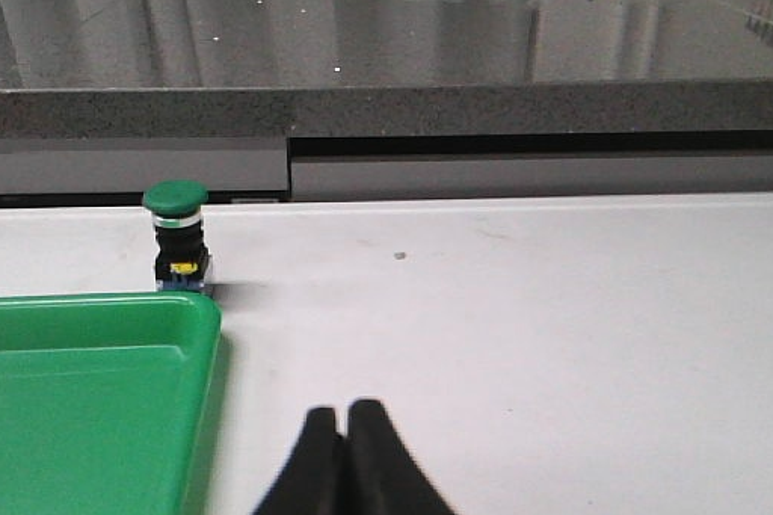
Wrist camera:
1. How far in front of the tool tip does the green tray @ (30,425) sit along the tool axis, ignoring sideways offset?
Still 22.1 centimeters.
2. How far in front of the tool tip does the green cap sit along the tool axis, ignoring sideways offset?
Still 31.8 centimeters.
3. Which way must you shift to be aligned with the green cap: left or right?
Left, no doubt.
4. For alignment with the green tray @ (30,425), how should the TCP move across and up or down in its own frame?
Shift 15.8 centimeters left and 13.8 centimeters down.
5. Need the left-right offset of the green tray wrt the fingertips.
Maybe 15.8 centimeters left.
